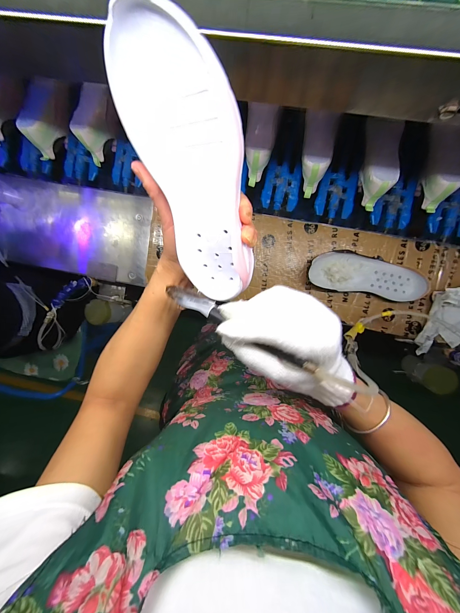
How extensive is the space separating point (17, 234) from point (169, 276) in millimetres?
652

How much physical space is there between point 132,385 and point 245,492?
0.691ft

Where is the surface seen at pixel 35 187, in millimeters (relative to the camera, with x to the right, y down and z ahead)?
(-517, -315, 626)

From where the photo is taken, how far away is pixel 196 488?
0.172 m

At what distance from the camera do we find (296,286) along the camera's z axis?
602mm

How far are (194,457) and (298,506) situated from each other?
84 millimetres

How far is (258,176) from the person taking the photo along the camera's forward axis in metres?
0.578

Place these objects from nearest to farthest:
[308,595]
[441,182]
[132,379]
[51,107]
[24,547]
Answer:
[308,595] → [24,547] → [132,379] → [441,182] → [51,107]

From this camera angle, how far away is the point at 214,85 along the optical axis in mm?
174

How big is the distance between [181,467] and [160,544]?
0.046 m

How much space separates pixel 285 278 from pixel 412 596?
0.527m

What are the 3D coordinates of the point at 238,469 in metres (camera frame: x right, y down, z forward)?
(0.006, 0.122, 0.176)

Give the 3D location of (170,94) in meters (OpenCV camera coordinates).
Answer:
(-0.045, -0.158, 0.176)

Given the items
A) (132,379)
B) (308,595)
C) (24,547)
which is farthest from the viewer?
(132,379)

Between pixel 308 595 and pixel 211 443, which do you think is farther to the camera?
pixel 211 443

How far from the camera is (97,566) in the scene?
0.126m

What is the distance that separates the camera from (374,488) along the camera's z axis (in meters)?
0.193

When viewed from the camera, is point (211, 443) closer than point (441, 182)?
Yes

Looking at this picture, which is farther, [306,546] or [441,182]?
[441,182]

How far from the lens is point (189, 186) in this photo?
0.713 feet

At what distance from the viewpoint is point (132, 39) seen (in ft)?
0.501

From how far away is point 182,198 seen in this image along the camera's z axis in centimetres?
22.5

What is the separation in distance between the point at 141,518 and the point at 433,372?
76.1 cm
